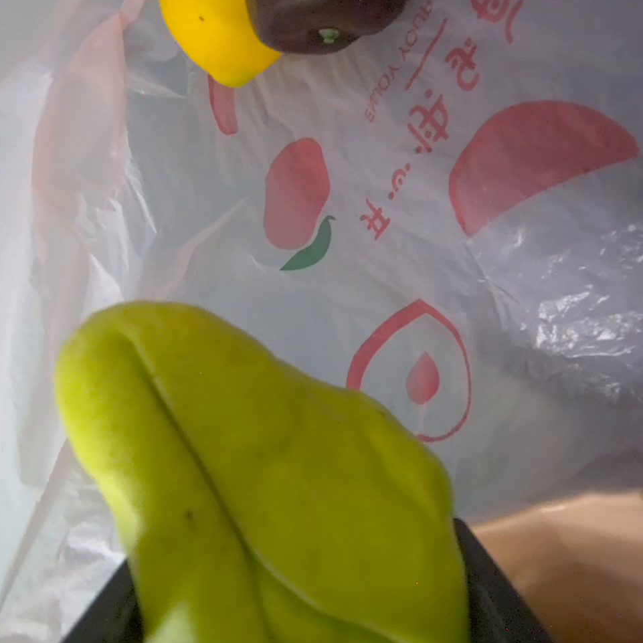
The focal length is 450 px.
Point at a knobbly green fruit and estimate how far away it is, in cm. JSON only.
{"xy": [340, 618], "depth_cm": 6.9}
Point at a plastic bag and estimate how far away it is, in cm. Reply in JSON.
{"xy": [518, 326], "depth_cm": 16.4}
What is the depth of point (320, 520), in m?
0.071
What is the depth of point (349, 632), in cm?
6.9
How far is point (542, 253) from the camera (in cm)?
15.3
